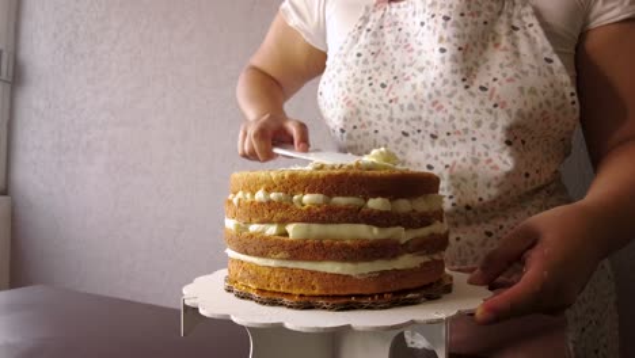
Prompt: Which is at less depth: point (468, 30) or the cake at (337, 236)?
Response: the cake at (337, 236)

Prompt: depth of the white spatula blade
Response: 38.7 inches

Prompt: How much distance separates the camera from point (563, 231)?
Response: 33.5 inches

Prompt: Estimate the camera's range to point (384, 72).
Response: 42.9 inches

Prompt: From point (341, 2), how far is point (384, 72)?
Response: 5.0 inches

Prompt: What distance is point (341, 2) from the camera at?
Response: 45.8 inches

